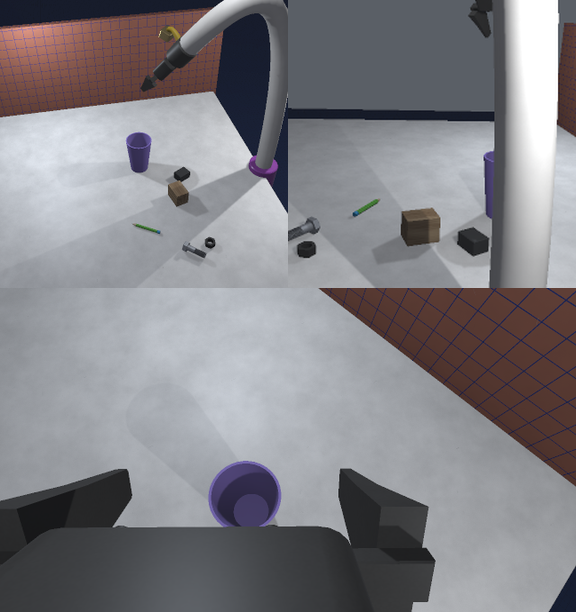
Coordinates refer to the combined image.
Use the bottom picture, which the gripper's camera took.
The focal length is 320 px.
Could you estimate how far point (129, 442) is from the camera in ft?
1.57

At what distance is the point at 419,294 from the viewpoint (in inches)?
17.99

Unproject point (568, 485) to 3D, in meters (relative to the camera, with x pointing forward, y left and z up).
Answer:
(0.490, -0.435, -0.055)

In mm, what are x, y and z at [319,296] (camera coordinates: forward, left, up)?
(593, -60, 289)

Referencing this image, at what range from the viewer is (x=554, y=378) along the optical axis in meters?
0.40

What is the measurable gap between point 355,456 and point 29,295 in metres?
0.64

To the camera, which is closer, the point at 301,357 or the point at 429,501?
the point at 429,501

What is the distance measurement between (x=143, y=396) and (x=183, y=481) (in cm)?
16.0

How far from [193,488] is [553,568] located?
52.5 centimetres

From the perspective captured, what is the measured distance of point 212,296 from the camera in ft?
1.91

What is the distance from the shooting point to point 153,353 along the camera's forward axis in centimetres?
53.4

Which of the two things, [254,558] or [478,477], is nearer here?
[254,558]

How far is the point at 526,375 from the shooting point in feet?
1.40

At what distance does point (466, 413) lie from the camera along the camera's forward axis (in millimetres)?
525

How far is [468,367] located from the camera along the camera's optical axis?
0.48 m

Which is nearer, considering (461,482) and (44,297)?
(461,482)

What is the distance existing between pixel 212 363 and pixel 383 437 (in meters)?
0.31
